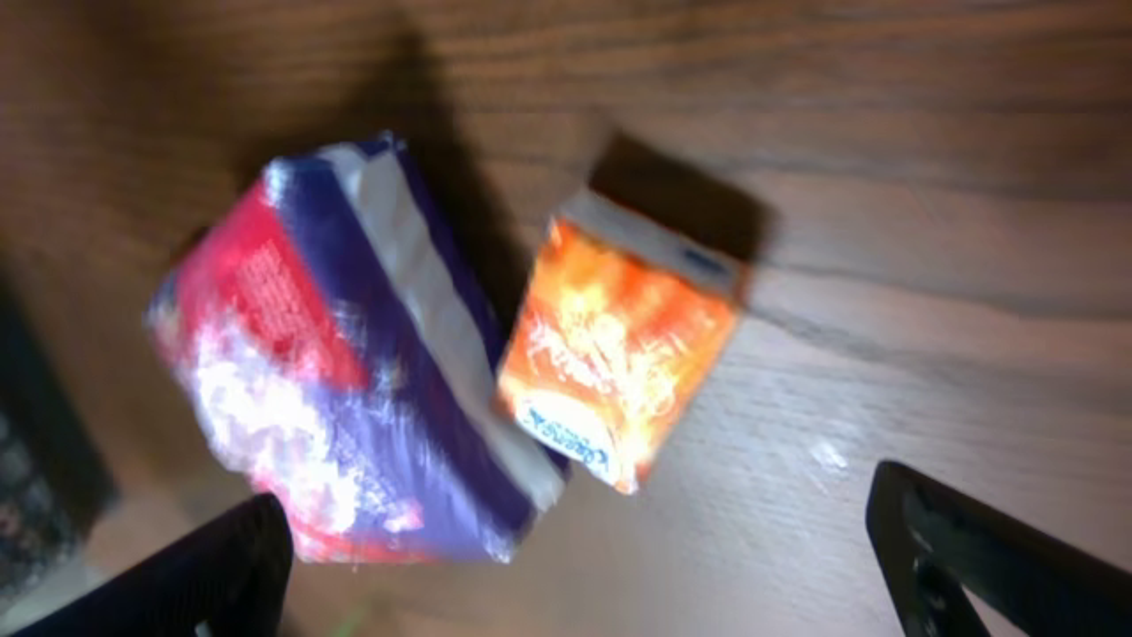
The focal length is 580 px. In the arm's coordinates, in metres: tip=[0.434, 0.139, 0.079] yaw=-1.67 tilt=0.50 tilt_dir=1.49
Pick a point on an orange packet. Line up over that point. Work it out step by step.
Orange packet: at (630, 312)
Spot straight below the gripper: (667, 381)
Gap right in the image ≈ -0.012 m
Gap up in the image ≈ 0.016 m
Image right, in the arm's axes = (cos(yaw), sin(yaw)) = (cos(-1.67), sin(-1.67)) = (-0.099, -0.995)
Image up, in the arm's axes = (-sin(yaw), cos(yaw)) = (0.995, -0.099)
Move = gap right × image right + gap up × image up = -0.012 × (-0.099, -0.995) + 0.016 × (0.995, -0.099) = (0.017, 0.010) m
Goal = tip + move = (0.434, 0.139) + (0.017, 0.010) = (0.451, 0.149) m
Length of the move = √(0.017² + 0.010²) = 0.01972 m
Already lined up (within 0.02 m)? 0.01972 < 0.02, so yes
